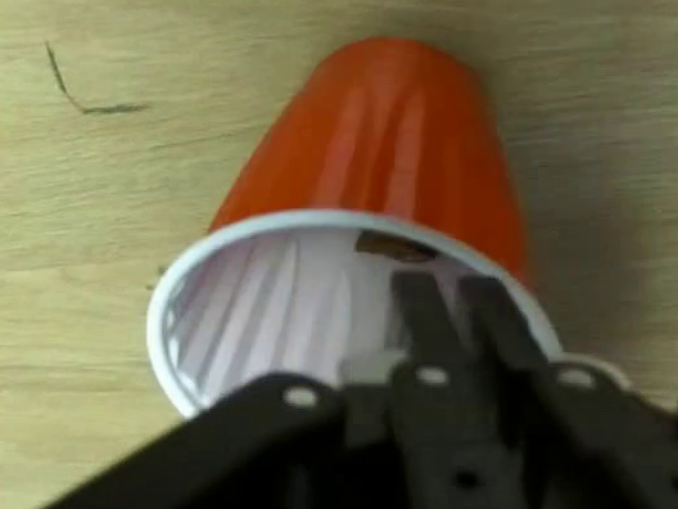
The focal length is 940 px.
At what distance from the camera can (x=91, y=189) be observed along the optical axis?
1.123 ft

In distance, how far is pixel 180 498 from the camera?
0.099 m

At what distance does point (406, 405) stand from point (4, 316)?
30.3cm

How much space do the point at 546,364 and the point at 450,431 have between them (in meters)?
0.030

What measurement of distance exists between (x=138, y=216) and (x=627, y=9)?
0.180m

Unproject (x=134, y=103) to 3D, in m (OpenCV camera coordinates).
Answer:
(-0.071, -0.052, 0.320)

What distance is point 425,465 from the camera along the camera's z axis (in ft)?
0.331

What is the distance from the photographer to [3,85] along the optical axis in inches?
12.69

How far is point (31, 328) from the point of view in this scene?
1.269 ft

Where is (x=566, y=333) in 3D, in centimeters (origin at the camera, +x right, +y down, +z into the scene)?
(8.1, 2.8, 34.8)

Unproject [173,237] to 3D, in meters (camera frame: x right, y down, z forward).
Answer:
(-0.062, -0.007, 0.349)

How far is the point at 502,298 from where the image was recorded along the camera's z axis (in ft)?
0.524

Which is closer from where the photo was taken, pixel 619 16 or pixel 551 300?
pixel 619 16

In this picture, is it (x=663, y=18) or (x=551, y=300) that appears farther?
(x=551, y=300)

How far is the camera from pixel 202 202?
0.339 m

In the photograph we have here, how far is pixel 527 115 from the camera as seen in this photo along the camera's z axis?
0.997 ft

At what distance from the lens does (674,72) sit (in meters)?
0.290

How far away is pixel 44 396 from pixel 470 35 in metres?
0.244

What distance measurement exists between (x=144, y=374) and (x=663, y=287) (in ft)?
0.673
